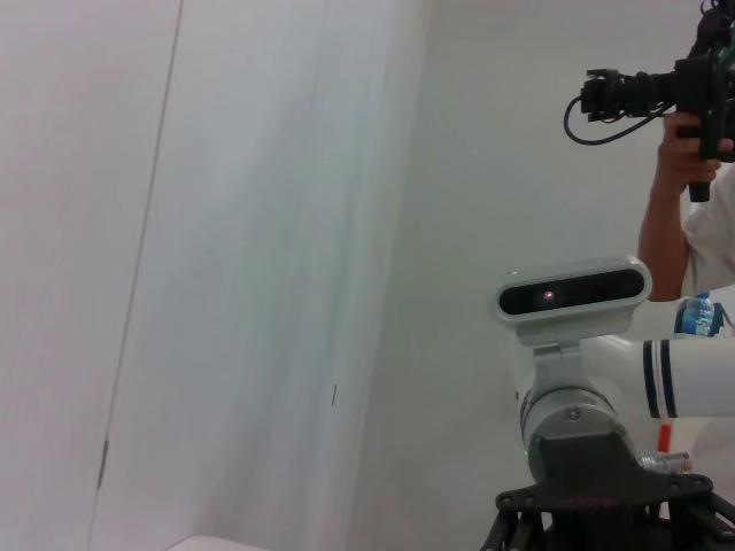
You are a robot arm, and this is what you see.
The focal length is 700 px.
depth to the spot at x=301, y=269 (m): 1.065
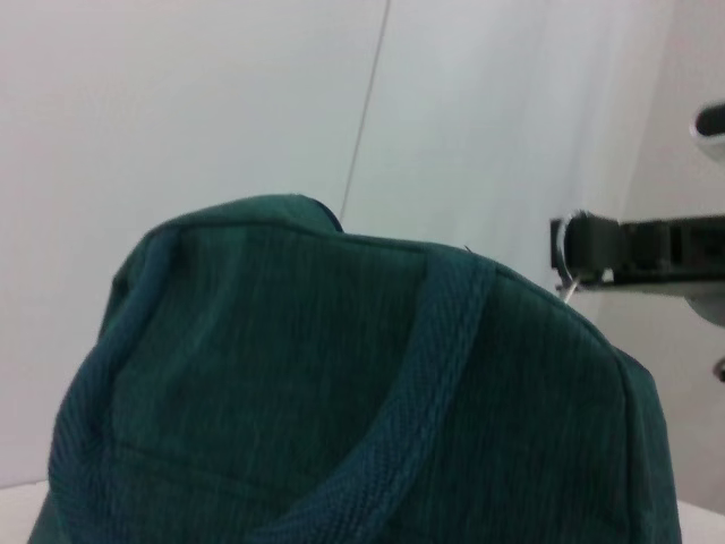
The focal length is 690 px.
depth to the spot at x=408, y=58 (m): 0.677
